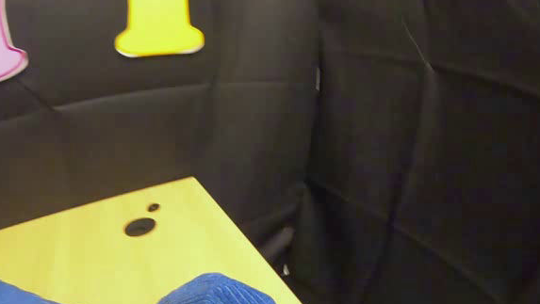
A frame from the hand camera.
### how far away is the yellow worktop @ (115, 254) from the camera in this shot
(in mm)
364

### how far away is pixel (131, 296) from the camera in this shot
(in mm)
281

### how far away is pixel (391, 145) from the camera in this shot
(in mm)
599

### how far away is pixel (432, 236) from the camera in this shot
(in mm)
528

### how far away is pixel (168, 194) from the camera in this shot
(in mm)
563

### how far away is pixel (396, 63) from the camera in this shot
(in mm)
549

